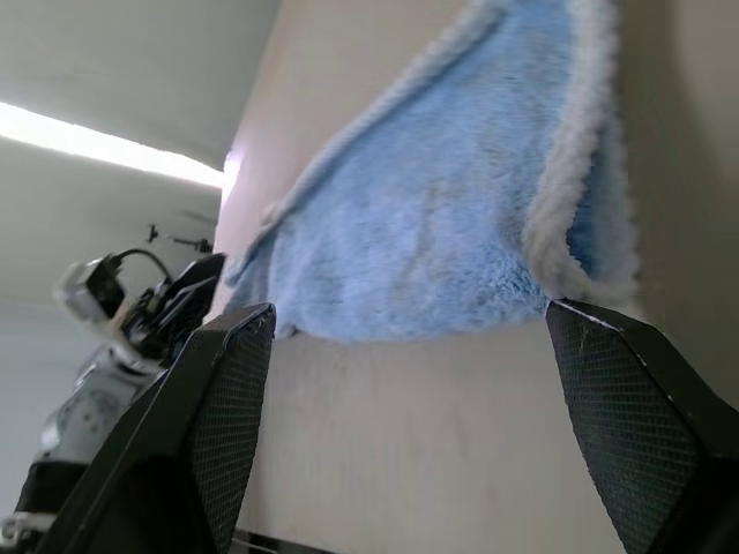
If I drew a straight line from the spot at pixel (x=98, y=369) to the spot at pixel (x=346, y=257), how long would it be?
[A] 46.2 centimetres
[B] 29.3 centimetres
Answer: B
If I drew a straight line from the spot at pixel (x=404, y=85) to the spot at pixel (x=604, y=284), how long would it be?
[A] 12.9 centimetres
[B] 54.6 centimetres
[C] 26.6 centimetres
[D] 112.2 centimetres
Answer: A
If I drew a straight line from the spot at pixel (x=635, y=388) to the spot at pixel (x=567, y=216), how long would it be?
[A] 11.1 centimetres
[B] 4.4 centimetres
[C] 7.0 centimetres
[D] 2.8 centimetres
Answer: B
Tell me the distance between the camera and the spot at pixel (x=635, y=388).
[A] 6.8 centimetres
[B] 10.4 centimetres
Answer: A
